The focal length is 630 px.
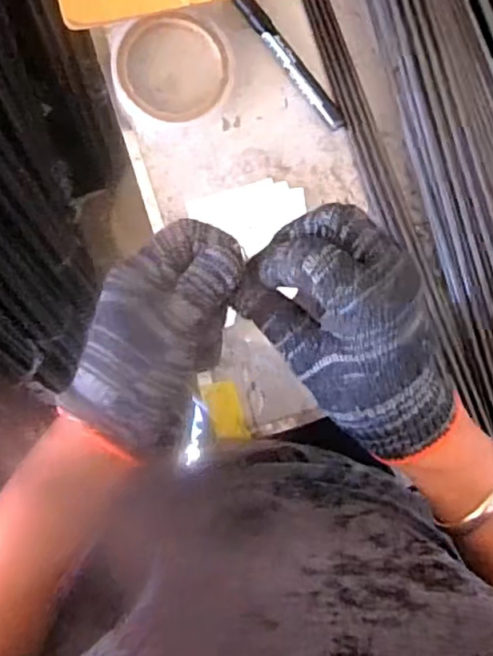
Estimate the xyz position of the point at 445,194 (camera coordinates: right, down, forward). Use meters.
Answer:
(0.161, -0.110, 0.523)

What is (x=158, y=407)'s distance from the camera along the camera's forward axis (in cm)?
32.5

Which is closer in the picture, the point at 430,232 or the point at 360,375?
the point at 360,375

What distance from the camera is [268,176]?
52.1 centimetres

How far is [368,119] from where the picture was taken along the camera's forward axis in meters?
0.533

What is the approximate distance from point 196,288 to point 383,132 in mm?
290

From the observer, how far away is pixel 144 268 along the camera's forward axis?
0.329 m

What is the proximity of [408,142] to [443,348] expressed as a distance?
17.4cm

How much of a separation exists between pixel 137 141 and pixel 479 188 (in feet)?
0.920

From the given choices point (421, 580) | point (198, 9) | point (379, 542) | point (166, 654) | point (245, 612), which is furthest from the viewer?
point (198, 9)

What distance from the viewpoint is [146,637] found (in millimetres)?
247

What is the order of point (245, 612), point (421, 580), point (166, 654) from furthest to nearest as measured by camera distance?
point (421, 580) > point (245, 612) > point (166, 654)

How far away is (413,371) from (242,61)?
32.0 cm

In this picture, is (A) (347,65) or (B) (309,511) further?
(A) (347,65)

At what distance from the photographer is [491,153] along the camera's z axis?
52.1 cm

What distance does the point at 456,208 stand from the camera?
1.719 feet

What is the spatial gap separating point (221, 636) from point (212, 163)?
0.367 meters

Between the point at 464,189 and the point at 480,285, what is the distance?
7.9 centimetres

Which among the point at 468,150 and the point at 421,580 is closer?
the point at 421,580

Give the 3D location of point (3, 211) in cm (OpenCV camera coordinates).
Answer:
(-32.1, -15.5, 80.6)

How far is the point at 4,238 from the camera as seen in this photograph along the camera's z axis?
32.15 inches

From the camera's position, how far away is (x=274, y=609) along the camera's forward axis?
10.48 inches

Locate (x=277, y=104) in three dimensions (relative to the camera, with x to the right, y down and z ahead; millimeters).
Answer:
(25, -189, 523)
